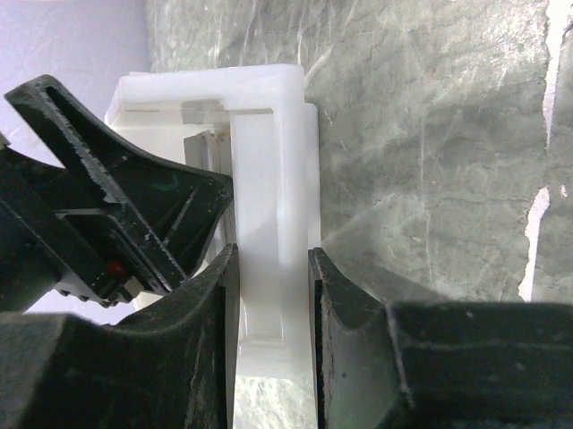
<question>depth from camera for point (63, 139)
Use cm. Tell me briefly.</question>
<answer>12.5 centimetres from the camera.</answer>
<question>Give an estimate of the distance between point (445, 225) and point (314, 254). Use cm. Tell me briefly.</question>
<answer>roughly 4.8 centimetres</answer>
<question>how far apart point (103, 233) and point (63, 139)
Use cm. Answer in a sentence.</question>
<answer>It's about 4.2 centimetres.</answer>
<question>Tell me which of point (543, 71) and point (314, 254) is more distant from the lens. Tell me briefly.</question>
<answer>Looks like point (314, 254).</answer>
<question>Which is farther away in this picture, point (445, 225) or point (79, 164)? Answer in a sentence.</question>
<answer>Point (79, 164) is more distant.</answer>
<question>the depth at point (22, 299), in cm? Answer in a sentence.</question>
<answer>The depth is 13.9 centimetres.</answer>
